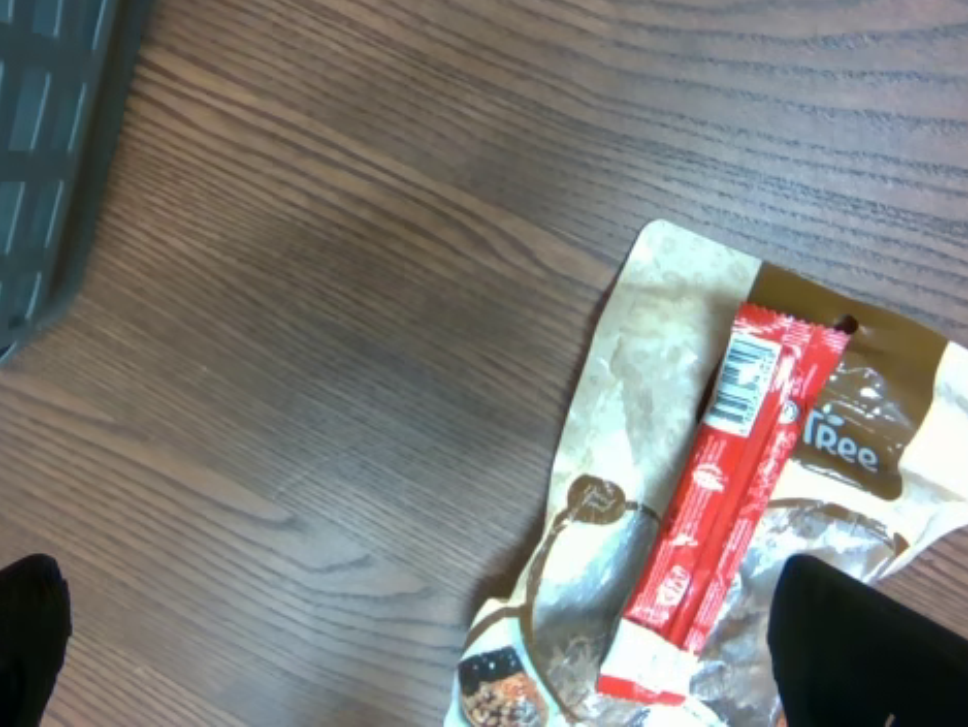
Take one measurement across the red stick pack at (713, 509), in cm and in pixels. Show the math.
True size: about 2.8 cm
Endpoints: (675, 494), (755, 526)
Size in pixels = sqrt((755 - 675)^2 + (526 - 494)^2) = 86 px
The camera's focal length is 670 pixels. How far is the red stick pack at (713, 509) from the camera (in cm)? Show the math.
Depth = focal length * true size / size in pixels = 670 * 2.8 / 86 = 21.8 cm
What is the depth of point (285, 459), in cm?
30.3
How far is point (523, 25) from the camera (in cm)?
24.4
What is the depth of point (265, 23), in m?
0.262
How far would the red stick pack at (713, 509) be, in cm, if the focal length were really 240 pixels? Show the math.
Depth = focal length * true size / size in pixels = 240 * 2.8 / 86 = 7.8 cm
